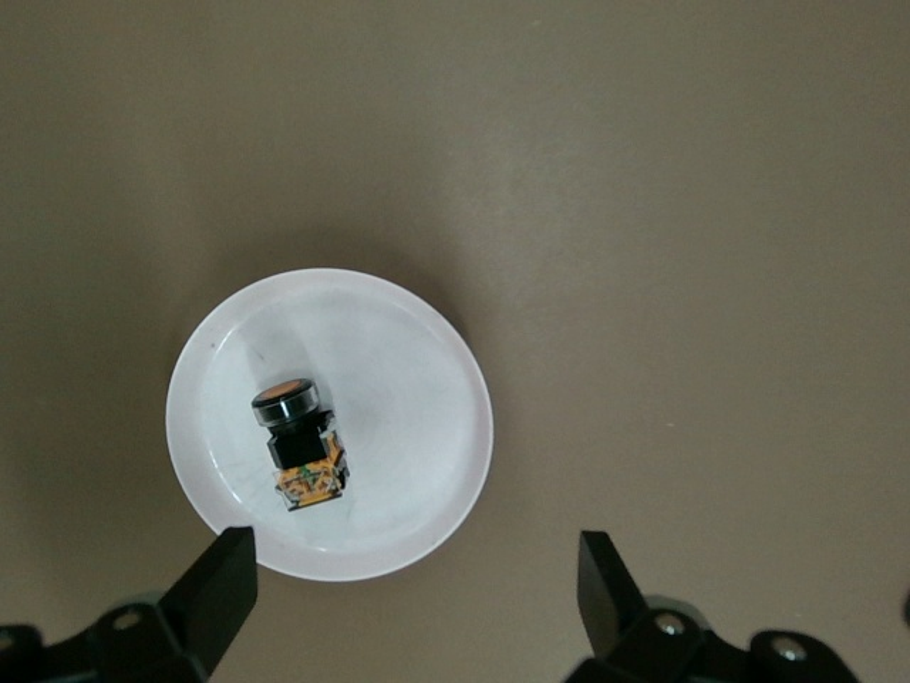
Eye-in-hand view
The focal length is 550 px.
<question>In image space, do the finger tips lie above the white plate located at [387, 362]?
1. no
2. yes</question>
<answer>1</answer>
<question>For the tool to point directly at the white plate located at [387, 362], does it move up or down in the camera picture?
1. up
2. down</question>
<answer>1</answer>
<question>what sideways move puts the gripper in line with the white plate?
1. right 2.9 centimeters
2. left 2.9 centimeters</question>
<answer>2</answer>
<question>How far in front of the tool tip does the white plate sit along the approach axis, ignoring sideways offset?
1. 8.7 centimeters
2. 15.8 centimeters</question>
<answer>2</answer>
